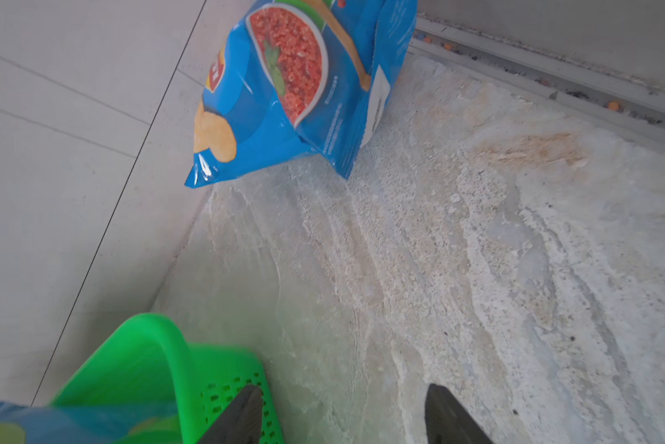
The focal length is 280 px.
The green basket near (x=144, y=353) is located 21.4 centimeters from the end effector's fingertips.
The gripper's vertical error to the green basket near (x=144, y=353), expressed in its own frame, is 9.5 centimeters down.
